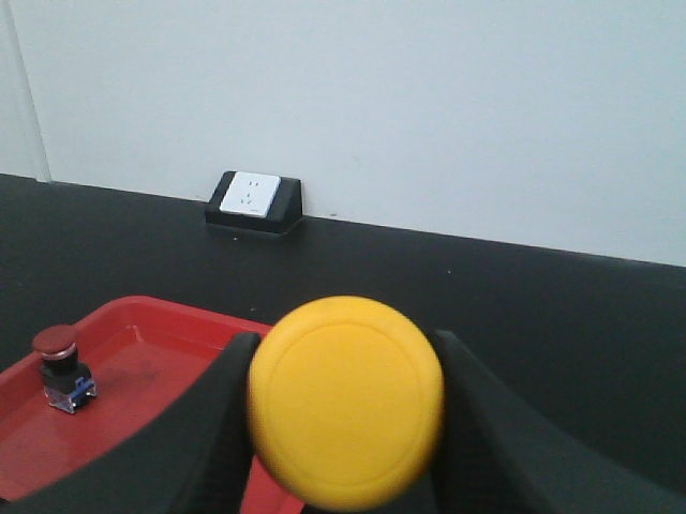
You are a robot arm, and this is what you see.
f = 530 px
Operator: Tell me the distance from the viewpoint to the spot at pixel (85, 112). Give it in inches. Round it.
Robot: Somewhere near 40 inches.
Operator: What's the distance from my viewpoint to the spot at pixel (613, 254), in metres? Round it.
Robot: It's 0.81 metres away.
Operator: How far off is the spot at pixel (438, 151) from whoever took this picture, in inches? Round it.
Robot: I'd say 33 inches.
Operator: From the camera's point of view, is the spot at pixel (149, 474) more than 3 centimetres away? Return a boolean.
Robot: true
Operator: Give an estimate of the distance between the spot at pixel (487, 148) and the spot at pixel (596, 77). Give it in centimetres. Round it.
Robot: Looks like 17 centimetres.
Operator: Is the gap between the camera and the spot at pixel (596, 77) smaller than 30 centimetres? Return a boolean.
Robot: false
